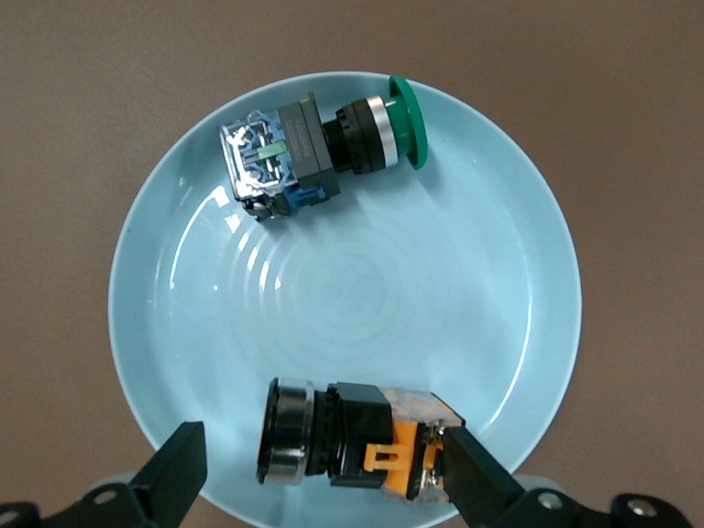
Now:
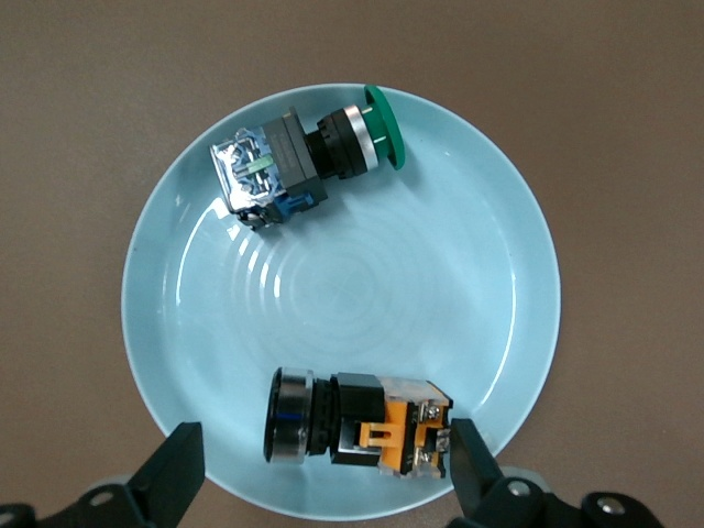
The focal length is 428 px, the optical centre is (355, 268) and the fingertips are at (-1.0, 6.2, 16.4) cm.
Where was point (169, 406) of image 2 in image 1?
[155, 406]
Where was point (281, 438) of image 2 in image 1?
[278, 458]
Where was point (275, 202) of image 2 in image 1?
[284, 193]
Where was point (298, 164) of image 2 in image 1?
[313, 154]
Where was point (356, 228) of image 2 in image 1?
[368, 227]
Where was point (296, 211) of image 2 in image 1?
[305, 204]
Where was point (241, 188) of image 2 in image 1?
[249, 174]
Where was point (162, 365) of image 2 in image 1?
[149, 359]
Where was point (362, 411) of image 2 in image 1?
[367, 431]
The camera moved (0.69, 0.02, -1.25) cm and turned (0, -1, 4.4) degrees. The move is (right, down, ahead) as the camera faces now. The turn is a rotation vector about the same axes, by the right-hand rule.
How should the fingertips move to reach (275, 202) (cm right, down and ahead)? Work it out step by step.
Same point in image 1: (284, 193)
Lens distortion: small
Without the rotation = (284, 193) rotated by (0, 1, -4.4) degrees = (286, 199)
Parallax in x = 286 - 275 = 11 px
Pixels from centre = 286 - 355 = -69 px
Depth = (focal length * move right - pixels from centre * move ahead) / parallax = (428 * 0.69 - (-69) * (-1.25)) / 11 = (295.32 - 86.25) / 11 = 209.07 / 11 = 19.0 cm
Right of the camera = (x - centre x) * depth / focal length = (275 - 355) * 19.0 / 428 = -3.6 cm
Down from the camera = (y - centre y) * depth / focal length = (202 - 268) * 19.0 / 428 = -2.9 cm
From the fingertips = (right, down, depth) - fingertips = (-3.6, -2.9, 19.0) - (-1.0, 6.2, 16.4) = (-2.6, -9.1, 2.6) cm
Would closing now pinch that exact spot? no
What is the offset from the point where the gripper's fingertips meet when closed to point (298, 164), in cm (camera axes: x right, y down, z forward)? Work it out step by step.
Same point in image 1: (313, 154)
Lens distortion: small
Without the rotation = (313, 154) rotated by (0, 1, -4.4) degrees = (312, 157)
Parallax in x = 312 - 298 = 14 px
Pixels from centre = 312 - 355 = -43 px
Depth = (focal length * move right - pixels from centre * move ahead) / parallax = (428 * 0.69 - (-43) * (-1.25)) / 14 = (295.32 - 53.75) / 14 = 241.57 / 14 = 17.3 cm
Right of the camera = (x - centre x) * depth / focal length = (298 - 355) * 17.3 / 428 = -2.3 cm
Down from the camera = (y - centre y) * depth / focal length = (164 - 268) * 17.3 / 428 = -4.2 cm
From the fingertips = (right, down, depth) - fingertips = (-2.3, -4.2, 17.3) - (-1.0, 6.2, 16.4) = (-1.3, -10.4, 0.9) cm
Would closing now pinch that exact spot? no
